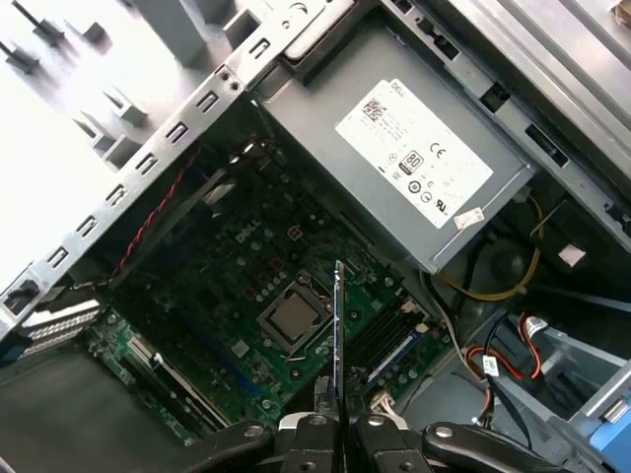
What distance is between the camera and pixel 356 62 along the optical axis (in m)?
0.21

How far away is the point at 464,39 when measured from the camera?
7.69 inches

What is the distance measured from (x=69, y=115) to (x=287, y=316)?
0.28 m

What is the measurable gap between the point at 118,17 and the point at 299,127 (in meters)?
0.27

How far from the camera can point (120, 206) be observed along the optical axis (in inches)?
7.74

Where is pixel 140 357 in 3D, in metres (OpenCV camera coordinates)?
(-0.153, 0.102, 0.343)

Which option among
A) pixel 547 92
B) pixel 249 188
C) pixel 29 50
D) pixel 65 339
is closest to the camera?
pixel 547 92

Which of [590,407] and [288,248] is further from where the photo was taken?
[288,248]

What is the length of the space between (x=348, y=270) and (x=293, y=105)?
0.586 ft

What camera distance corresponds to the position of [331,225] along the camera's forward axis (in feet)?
1.15

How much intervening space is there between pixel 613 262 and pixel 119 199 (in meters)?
0.28

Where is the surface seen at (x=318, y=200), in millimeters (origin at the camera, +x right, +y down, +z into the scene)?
(4, -37, 352)

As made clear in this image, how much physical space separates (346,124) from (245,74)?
58mm

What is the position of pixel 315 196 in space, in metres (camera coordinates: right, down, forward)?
(0.002, -0.041, 0.352)

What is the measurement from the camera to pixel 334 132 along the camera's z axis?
209mm

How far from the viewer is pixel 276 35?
0.20 meters

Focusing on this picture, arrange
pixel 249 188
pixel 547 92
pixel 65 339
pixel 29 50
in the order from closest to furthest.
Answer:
pixel 547 92
pixel 249 188
pixel 65 339
pixel 29 50

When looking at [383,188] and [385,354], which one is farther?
[385,354]

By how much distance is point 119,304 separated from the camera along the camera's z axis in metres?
0.29

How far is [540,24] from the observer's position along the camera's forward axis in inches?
14.10

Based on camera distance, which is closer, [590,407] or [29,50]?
[590,407]

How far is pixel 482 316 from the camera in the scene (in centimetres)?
35.6

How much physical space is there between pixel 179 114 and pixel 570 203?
0.21 meters
